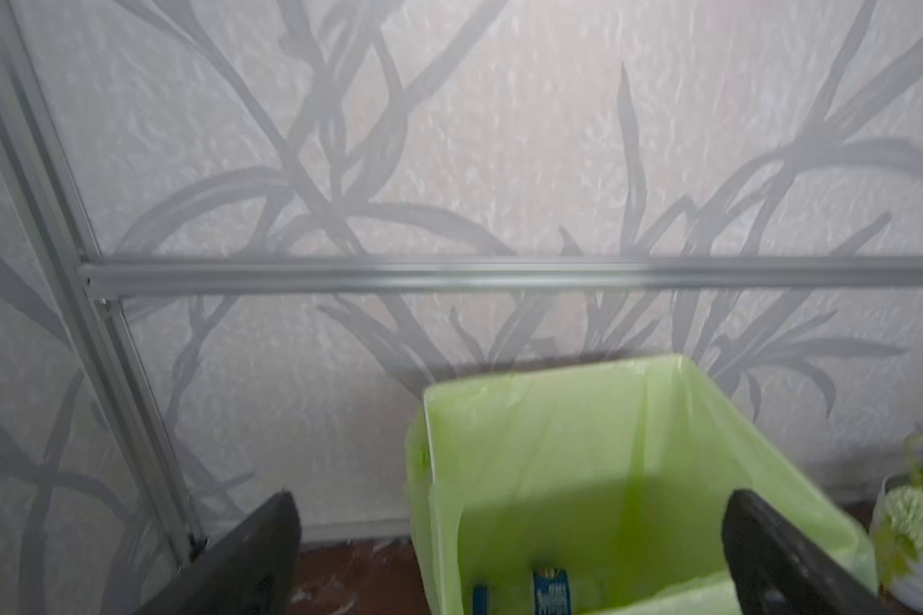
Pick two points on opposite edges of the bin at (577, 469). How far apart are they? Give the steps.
True size ≈ 30.2 cm
Opposite edges: (412, 535), (795, 467)
Size in pixels = √((795 - 412)² + (535 - 467)²) = 389 px
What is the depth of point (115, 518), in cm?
50.8
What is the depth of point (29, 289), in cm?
41.3
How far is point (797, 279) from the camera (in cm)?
53.5
